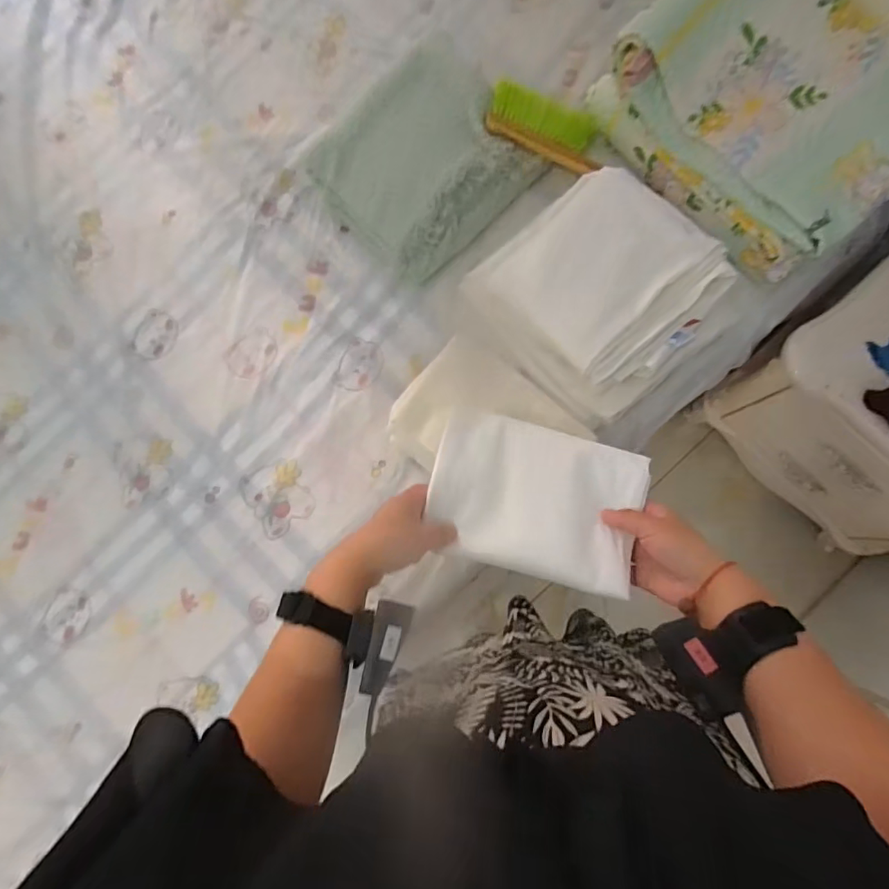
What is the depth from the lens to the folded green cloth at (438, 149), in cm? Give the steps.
Edge pixels: (340, 225), (489, 85)
True span across the line of sight ≈ 32.7 cm
Apparent span = sqrt((489 - 340)^2 + (225 - 85)^2) = 204 px
Focal length ≈ 520 px
Depth = focal length * true span / apparent span = 520 * 32.7 / 204 = 83.4 cm
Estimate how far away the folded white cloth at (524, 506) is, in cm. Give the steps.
Edge pixels: (429, 481), (632, 539)
True span across the line of sight ≈ 20.6 cm
Apparent span = sqrt((632 - 429)^2 + (539 - 481)^2) = 211 px
Depth = focal length * true span / apparent span = 520 * 20.6 / 211 = 50.8 cm
